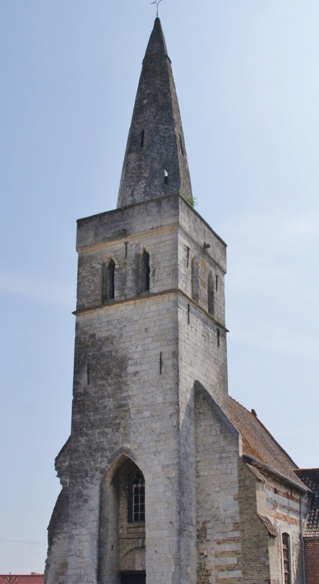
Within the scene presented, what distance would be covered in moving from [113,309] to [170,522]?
729cm

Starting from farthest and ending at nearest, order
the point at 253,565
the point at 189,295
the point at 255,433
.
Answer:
1. the point at 255,433
2. the point at 189,295
3. the point at 253,565

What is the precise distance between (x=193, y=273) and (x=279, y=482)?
8107 mm

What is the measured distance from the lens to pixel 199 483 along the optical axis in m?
20.4

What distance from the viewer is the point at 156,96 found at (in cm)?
2620

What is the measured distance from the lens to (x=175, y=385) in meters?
20.4

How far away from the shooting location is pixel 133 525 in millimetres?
20480

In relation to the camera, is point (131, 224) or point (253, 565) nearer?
point (253, 565)

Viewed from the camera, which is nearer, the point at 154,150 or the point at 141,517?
the point at 141,517

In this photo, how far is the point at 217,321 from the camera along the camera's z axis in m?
24.1

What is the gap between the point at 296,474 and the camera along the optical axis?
2786 cm

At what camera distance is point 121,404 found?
21.3 m

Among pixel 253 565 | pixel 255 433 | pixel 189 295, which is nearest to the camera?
pixel 253 565

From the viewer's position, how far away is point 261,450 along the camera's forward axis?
81.4 feet

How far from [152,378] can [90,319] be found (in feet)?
11.6

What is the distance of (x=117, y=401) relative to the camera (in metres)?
21.4

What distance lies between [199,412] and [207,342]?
113 inches

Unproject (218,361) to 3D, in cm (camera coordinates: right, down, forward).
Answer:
(211, 247, 2364)

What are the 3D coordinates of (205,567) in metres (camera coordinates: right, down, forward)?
(1.35, 8.16, 19.45)

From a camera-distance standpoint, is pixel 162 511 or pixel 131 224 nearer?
pixel 162 511

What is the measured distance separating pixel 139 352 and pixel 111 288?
3011mm

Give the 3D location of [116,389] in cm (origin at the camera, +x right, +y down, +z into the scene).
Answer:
(-138, 314, 2157)

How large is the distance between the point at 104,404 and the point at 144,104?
1180cm
